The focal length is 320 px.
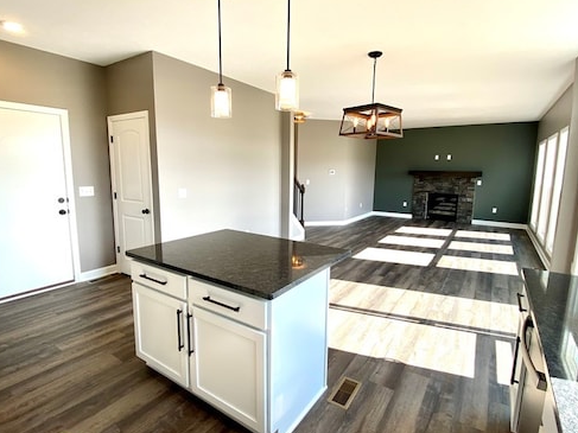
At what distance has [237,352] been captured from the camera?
5.43 ft

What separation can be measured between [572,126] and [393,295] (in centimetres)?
271

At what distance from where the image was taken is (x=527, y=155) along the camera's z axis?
7.68 meters

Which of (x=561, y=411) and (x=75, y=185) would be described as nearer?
(x=561, y=411)

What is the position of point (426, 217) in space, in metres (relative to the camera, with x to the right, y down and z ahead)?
(3.99, 0.02, 9.20)

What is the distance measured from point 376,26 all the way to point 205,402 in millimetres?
3199

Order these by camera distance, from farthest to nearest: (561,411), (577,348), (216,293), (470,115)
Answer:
(470,115)
(216,293)
(577,348)
(561,411)

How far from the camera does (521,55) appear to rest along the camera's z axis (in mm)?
3338

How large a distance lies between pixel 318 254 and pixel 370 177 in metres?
8.12

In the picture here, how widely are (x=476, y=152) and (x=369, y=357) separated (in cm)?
771

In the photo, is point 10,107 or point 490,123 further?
point 490,123

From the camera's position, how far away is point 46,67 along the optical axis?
352 cm

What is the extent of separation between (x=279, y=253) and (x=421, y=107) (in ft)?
18.1

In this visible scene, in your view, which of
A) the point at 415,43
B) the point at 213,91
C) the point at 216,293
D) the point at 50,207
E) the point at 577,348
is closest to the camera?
the point at 577,348

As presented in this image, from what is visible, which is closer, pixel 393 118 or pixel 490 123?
pixel 393 118

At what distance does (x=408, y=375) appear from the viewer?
2296 mm

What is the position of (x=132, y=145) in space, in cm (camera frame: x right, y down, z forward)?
(-188, -86, 382)

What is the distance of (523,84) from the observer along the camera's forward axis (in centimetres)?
447

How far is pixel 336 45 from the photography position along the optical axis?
3219 mm

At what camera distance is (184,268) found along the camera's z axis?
1758mm

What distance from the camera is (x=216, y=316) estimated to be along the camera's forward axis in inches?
67.3

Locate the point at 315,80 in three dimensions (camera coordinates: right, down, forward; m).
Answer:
(0.38, -1.96, 4.52)

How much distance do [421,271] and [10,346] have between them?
15.2 ft
